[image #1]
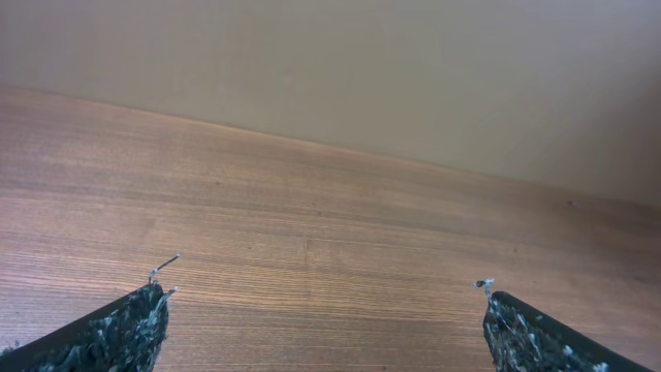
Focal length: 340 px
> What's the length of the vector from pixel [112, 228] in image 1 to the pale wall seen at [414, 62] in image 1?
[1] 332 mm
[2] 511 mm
2
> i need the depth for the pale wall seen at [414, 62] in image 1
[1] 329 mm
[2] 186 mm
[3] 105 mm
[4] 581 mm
4
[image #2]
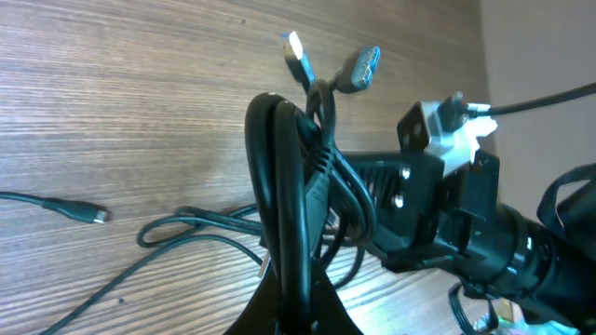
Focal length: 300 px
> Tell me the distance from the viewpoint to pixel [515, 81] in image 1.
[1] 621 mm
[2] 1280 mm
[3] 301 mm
1
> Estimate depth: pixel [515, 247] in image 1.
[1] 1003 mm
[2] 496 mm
2
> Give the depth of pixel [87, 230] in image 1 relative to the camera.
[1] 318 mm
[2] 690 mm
1
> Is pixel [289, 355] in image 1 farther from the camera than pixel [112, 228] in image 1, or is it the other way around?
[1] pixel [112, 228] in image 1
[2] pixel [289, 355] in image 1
1
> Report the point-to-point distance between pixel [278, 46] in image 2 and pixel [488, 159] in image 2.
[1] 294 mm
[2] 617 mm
1
